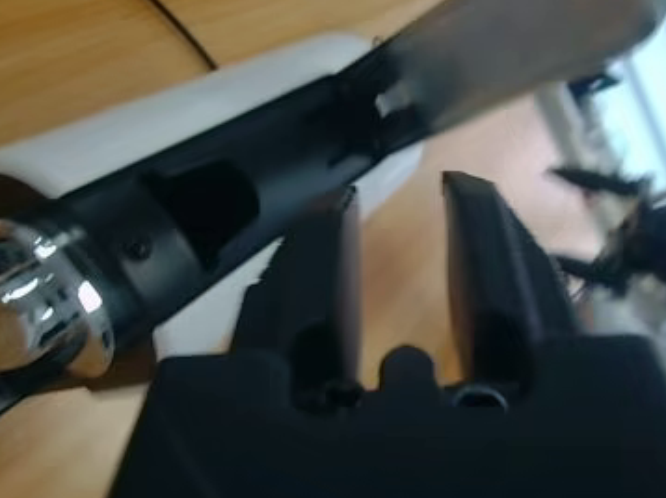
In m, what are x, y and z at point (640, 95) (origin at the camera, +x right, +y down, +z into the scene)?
(1.222, -0.611, 2.062)

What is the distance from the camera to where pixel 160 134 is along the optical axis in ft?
0.664

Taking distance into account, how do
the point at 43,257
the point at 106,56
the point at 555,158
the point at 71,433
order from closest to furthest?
the point at 43,257 → the point at 71,433 → the point at 106,56 → the point at 555,158

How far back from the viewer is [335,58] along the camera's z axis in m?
0.271

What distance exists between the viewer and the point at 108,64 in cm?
42.5

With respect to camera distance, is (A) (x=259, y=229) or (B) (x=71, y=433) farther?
(B) (x=71, y=433)

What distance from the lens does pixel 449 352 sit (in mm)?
615

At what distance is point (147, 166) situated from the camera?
0.194m

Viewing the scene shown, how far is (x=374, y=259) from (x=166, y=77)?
0.840ft

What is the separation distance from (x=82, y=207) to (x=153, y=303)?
0.037 m

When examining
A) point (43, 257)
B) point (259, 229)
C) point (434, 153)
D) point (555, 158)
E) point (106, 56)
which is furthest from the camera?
point (555, 158)

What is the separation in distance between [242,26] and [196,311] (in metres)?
0.392

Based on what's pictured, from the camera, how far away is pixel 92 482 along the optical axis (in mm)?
359

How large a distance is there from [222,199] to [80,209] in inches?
1.94

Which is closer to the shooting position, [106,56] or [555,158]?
[106,56]

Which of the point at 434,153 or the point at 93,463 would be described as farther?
the point at 434,153

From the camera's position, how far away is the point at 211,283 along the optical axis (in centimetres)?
20.4

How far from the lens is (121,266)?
182 millimetres

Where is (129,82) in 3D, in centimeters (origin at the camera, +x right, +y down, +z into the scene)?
(-15.3, -12.6, 43.4)

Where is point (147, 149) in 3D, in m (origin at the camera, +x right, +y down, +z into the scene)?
(-0.063, -0.034, 0.196)

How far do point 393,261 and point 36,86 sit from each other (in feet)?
1.145

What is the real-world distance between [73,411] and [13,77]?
8.58 inches

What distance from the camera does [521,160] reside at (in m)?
0.839
